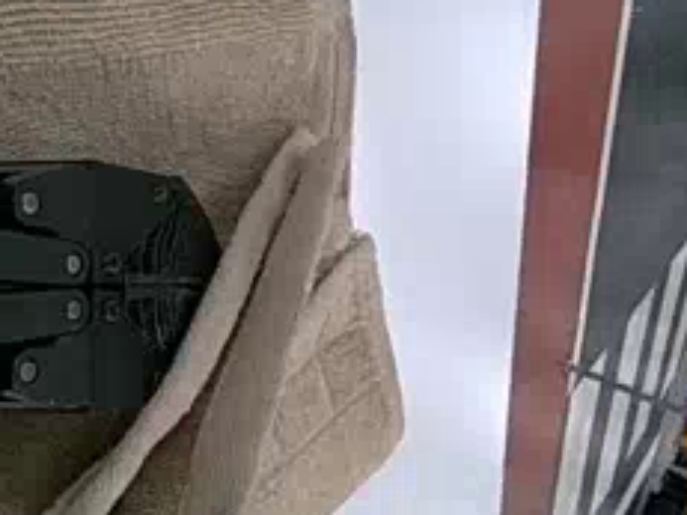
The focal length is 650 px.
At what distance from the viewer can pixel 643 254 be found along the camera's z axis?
413.9cm

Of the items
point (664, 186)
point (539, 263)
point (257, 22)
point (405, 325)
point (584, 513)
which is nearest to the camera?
point (257, 22)

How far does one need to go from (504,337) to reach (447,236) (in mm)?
144

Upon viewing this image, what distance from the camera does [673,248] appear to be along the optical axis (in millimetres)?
4842

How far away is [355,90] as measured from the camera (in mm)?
290

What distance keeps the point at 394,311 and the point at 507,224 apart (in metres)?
0.13

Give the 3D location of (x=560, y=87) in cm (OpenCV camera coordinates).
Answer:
(81.5, -63.6, 234.4)

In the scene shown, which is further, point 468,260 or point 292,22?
point 468,260

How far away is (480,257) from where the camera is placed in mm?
425

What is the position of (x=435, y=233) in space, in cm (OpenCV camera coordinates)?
(5.5, -1.4, 37.5)

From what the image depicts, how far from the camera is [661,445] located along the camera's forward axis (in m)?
7.36

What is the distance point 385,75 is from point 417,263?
0.11 m

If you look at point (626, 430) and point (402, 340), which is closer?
point (402, 340)

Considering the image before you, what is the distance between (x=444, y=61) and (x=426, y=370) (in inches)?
7.63

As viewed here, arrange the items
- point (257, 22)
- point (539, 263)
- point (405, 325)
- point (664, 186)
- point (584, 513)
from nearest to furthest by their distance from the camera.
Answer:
1. point (257, 22)
2. point (405, 325)
3. point (539, 263)
4. point (664, 186)
5. point (584, 513)

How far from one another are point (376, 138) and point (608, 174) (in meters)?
3.06

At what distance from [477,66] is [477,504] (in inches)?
15.36

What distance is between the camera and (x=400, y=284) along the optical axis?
1.195 feet

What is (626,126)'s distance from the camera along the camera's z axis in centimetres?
306.3

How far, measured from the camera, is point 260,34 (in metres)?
0.24

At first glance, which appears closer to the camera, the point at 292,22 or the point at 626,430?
the point at 292,22

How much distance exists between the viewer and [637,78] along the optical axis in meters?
3.01

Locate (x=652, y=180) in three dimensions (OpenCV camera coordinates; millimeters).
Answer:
(1911, -483, 3767)
